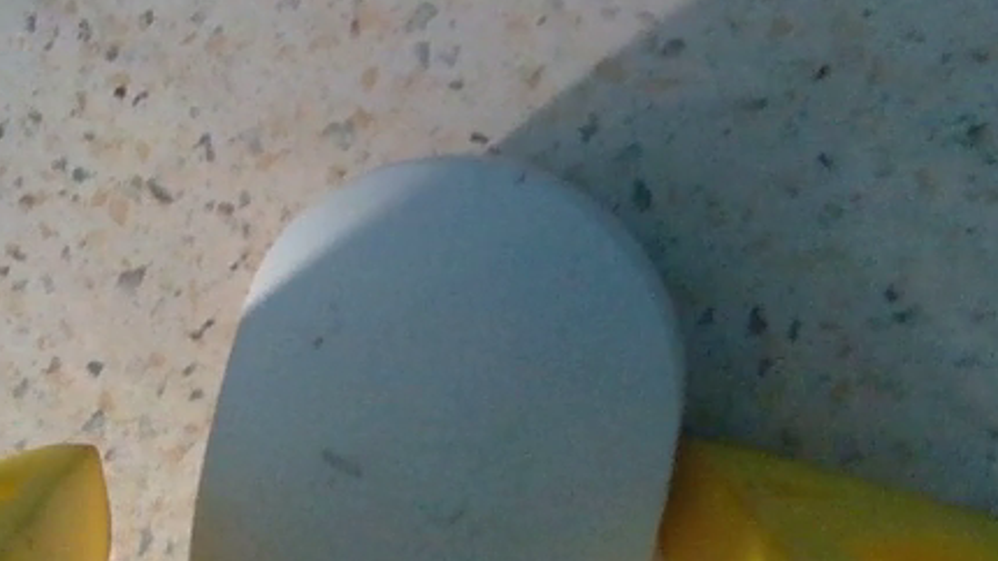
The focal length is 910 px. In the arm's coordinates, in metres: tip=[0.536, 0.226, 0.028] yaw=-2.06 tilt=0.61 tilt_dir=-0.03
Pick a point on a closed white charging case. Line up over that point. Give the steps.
Closed white charging case: at (437, 446)
Spot straight below the gripper: (383, 490)
Error right in the picture ≈ 0.010 m
Error up in the picture ≈ 0.009 m
Picture right, in the arm's axes = (cos(yaw), sin(yaw)) = (cos(-2.06), sin(-2.06)) = (-0.470, -0.883)
Picture up, in the arm's axes = (-sin(yaw), cos(yaw)) = (0.883, -0.470)
Move = error right × picture right + error up × picture up = 0.010 × (-0.470, -0.883) + 0.009 × (0.883, -0.470) = (0.003, -0.013) m
Goal = tip + move = (0.536, 0.226) + (0.003, -0.013) = (0.539, 0.213) m
Distance to move = √(0.003² + (-0.013)²) = 0.013 m
Lined up before the move (within 0.02 m)? 0.013 < 0.02, so yes
